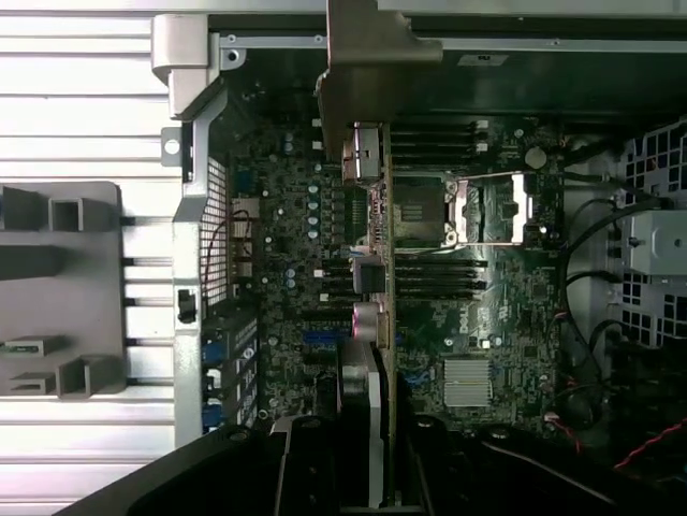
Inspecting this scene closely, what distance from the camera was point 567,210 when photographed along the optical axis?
1.300 ft

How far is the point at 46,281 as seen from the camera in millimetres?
408

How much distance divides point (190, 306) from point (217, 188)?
0.12m

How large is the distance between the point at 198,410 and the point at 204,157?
15.1 centimetres

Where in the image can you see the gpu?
(370, 278)

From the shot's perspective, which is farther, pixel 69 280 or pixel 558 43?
pixel 69 280

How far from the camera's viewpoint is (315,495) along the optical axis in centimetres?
7.5

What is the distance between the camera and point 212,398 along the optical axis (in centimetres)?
28.7

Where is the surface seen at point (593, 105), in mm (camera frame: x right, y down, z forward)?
(219, -137, 365)

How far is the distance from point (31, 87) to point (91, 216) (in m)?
0.15

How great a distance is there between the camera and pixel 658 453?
33.5cm

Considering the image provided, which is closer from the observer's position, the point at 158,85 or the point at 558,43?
the point at 558,43

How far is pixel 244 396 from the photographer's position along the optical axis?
342 mm

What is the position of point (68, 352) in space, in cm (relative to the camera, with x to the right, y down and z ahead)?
(-26.8, 8.7, 40.9)

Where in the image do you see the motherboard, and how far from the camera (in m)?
(483,323), 0.395 m

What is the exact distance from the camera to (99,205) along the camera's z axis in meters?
0.39

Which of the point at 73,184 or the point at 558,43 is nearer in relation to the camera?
the point at 558,43

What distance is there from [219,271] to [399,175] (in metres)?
0.18

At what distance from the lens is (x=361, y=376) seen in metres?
0.12
